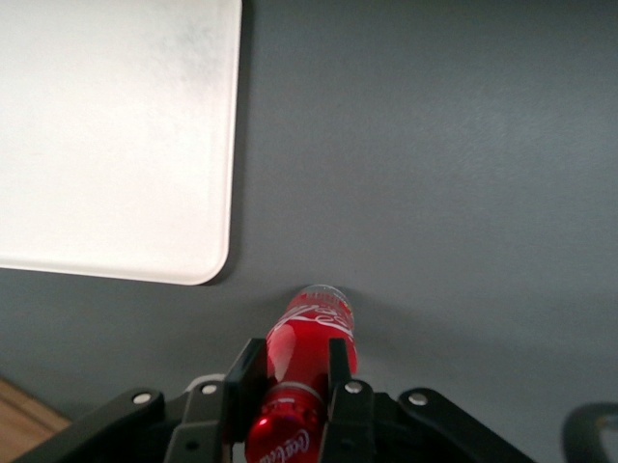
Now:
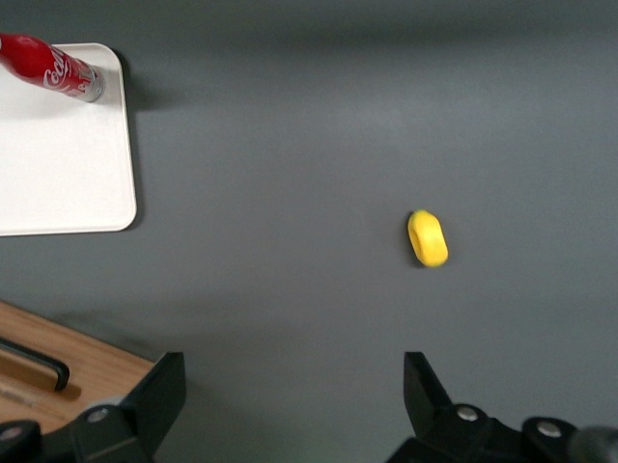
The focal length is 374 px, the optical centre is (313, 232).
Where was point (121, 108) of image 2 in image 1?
[229, 76]
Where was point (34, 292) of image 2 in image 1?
[42, 365]
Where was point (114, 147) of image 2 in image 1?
[207, 140]
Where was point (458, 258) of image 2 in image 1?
out of view
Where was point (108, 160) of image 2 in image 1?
[194, 162]
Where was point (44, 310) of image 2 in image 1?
[54, 396]
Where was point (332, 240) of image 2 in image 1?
[570, 350]
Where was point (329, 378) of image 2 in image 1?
out of view
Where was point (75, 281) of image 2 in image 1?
[110, 356]
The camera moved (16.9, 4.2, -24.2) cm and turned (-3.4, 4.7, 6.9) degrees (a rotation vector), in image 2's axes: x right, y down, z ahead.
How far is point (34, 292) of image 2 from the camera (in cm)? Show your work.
Match in image 1: (42, 365)
Lens distortion: small
Corrected for the turn = (42, 365) rotated by (3.4, -4.7, -6.9) degrees = (17, 383)
Shift in y = 383 - 292 = 91 px
Pixels from centre = 383 - 232 = 151 px
Depth = (focal length * move down - pixels from centre * move ahead) / shift = (374 * 4.2 - 151 * (-24.2)) / 91 = (1570.8 - (-3654.2)) / 91 = 5225 / 91 = 57.4 cm
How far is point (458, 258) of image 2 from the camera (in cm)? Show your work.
Match in image 1: out of view, so can't triangulate
Depth ~ 58.2 cm
